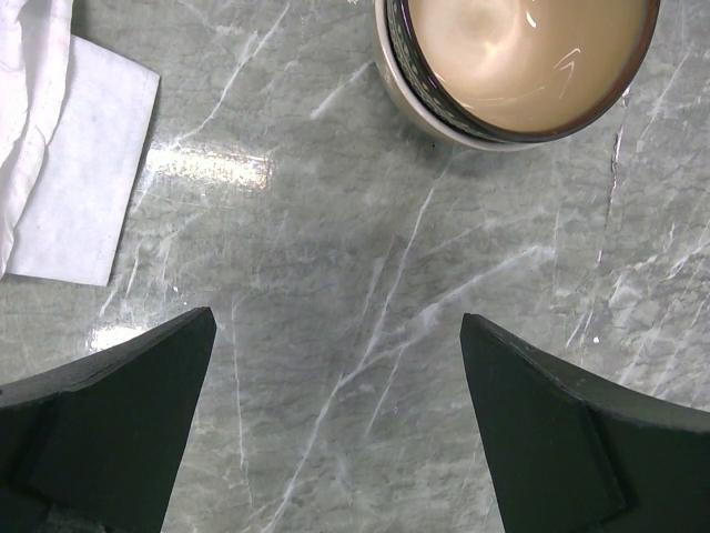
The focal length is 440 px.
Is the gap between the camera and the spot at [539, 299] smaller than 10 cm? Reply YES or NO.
NO
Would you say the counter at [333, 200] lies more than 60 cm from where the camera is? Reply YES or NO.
NO
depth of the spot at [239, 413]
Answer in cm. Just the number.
24.3
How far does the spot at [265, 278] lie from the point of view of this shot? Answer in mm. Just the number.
236
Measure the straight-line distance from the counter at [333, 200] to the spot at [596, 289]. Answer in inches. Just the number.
7.2
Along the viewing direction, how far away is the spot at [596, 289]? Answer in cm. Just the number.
28.1
